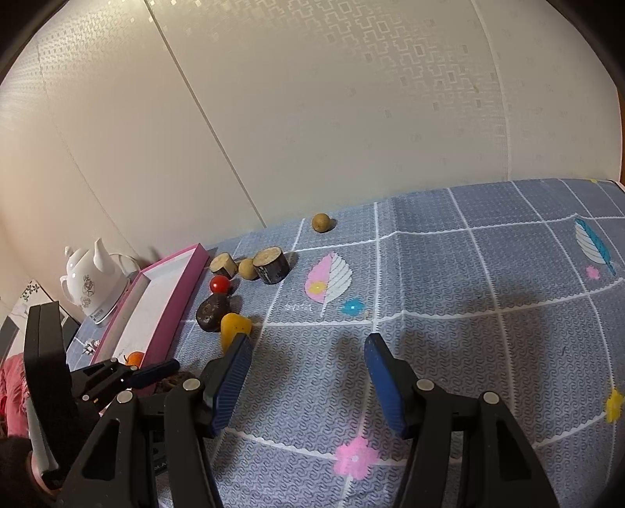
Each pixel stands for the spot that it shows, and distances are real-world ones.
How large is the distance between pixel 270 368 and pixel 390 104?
31.0 cm

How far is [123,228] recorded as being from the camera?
1.496 ft

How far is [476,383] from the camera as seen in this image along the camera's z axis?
11.6cm

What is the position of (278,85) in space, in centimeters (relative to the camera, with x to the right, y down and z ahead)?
(-3.7, -22.9, 22.8)

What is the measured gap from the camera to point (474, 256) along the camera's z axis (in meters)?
0.186

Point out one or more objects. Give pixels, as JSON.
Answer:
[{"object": "white kettle", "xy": [92, 283]}]

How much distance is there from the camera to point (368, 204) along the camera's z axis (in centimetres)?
31.2

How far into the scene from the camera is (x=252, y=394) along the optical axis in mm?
176

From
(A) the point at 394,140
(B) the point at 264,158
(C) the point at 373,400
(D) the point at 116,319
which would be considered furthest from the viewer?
(D) the point at 116,319

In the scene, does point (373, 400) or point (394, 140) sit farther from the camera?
point (394, 140)

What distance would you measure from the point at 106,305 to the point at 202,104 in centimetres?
45.3

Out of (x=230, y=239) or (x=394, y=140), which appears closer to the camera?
(x=394, y=140)

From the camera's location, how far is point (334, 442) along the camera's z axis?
0.128 metres

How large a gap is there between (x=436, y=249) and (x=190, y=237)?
16.83 inches

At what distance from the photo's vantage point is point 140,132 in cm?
28.4

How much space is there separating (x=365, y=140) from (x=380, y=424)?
29.6 cm

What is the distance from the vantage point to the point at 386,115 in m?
0.234

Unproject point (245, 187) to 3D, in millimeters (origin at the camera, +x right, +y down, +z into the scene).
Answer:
(-96, -130, 346)
